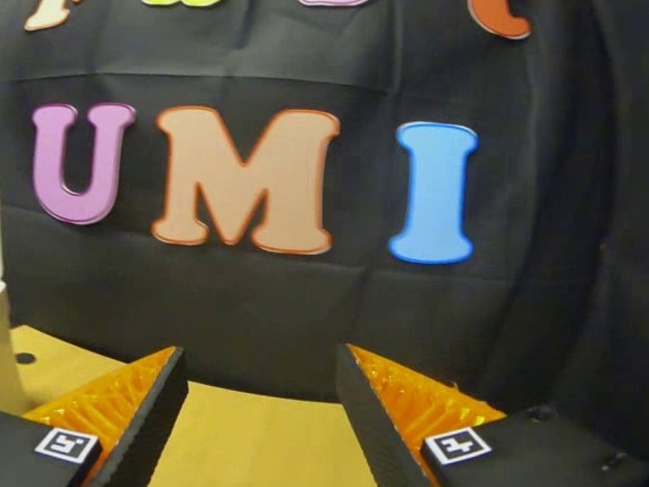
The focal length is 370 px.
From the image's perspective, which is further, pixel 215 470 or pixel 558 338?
pixel 558 338

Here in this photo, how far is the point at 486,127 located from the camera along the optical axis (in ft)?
2.164

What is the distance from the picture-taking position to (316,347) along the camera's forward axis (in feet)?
2.295

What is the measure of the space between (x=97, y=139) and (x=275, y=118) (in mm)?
375

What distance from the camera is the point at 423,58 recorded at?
644mm

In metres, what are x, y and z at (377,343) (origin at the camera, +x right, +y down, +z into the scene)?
(0.108, 0.219, 0.697)

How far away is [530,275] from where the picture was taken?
69.1 centimetres

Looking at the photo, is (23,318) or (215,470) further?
(23,318)

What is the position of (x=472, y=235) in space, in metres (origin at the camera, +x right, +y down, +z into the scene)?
(0.287, -0.015, 0.677)

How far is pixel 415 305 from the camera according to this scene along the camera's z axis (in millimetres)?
689

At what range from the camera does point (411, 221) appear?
672 mm

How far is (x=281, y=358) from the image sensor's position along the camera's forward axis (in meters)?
0.703

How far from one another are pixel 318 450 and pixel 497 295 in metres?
0.470

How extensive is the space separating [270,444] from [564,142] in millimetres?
892

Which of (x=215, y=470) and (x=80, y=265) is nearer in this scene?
(x=215, y=470)

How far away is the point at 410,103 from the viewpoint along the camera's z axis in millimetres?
651

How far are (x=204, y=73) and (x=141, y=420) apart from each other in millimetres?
724

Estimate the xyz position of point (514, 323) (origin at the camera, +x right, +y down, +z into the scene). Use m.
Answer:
(0.410, 0.194, 0.703)

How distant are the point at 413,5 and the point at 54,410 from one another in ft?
2.921

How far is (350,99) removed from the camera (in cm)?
64.7

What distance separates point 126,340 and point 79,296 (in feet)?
0.505
